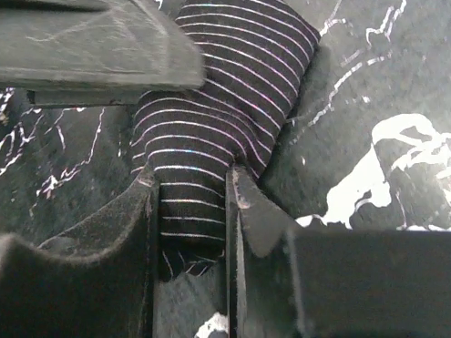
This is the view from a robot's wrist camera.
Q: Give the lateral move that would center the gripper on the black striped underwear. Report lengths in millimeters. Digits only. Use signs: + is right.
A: +4
